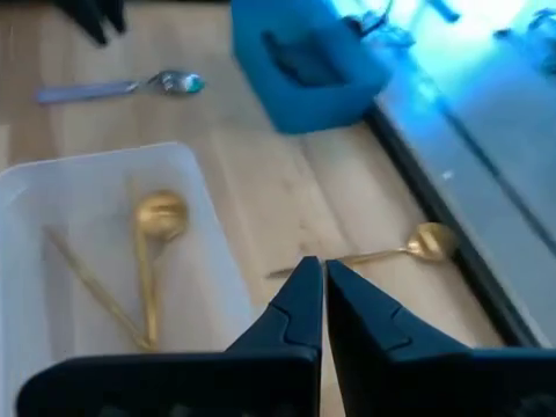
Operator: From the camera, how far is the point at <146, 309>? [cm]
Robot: 27.8 cm
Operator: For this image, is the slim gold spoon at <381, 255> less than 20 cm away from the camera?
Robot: no
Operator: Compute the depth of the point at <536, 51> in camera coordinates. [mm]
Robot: 2647 mm
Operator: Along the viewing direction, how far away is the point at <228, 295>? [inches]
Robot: 11.7 in
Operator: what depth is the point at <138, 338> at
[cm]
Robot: 26.6 cm
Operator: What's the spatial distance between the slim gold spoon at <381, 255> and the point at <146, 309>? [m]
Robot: 0.205 m
